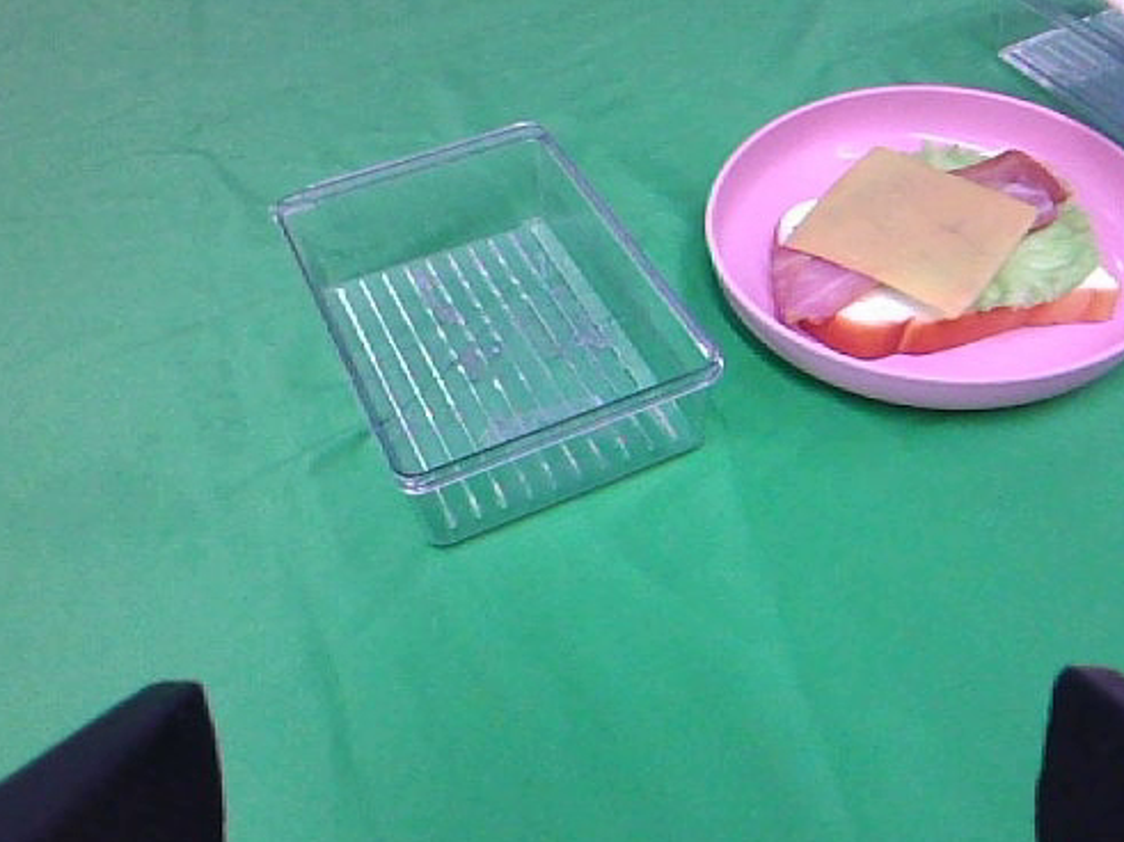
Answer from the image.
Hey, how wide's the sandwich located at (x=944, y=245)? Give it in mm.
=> Approximately 147 millimeters.
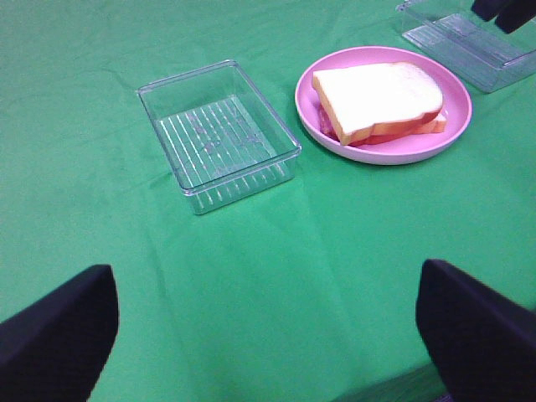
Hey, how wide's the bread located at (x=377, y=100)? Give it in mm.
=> Approximately 142 millimeters.
